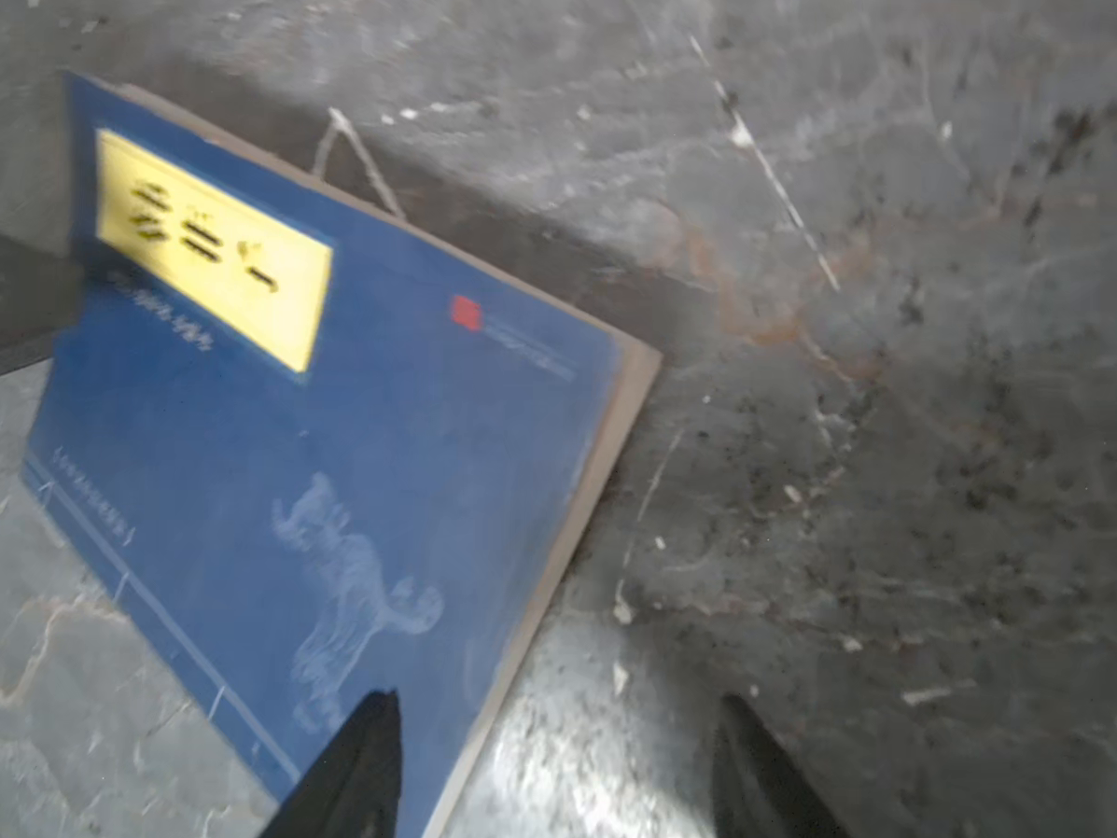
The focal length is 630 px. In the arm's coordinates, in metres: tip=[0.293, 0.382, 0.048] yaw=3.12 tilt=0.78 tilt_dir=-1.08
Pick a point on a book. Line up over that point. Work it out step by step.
Book: pixel (328, 434)
Where the gripper would land: (623, 666)
Offset right in the picture ≈ -0.067 m
Offset up in the picture ≈ 0.046 m
Picture right, in the arm's axes = (cos(yaw), sin(yaw)) = (cos(3.12), sin(3.12)) = (-1.000, 0.022)
Picture up, in the arm's axes = (-sin(yaw), cos(yaw)) = (-0.022, -1.000)
Move = offset right × picture right + offset up × picture up = -0.067 × (-1.000, 0.022) + 0.046 × (-0.022, -1.000) = (0.066, -0.047) m
New position = tip + move = (0.293, 0.382) + (0.066, -0.047) = (0.359, 0.335) m
Distance to move = √(0.066² + (-0.047)²) = 0.081 m
Lined up to begin with (within 0.02 m)? 0.081 ≥ 0.02, so no
